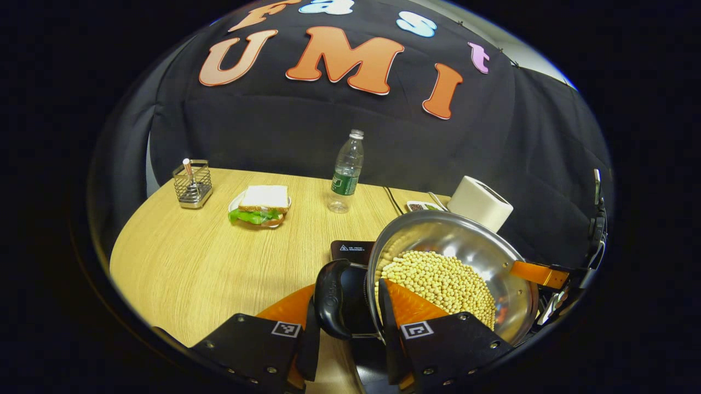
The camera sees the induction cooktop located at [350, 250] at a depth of 26.7 cm.
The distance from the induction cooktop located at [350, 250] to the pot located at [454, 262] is 17.4 cm.
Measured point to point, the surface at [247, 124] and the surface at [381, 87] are 48.1 cm apart.
